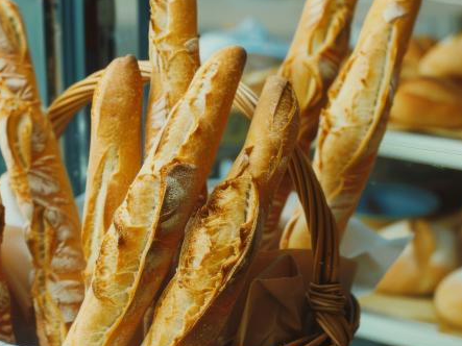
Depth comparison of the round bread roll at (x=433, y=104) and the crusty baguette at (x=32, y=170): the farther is the round bread roll.
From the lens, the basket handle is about 1.3 m away.
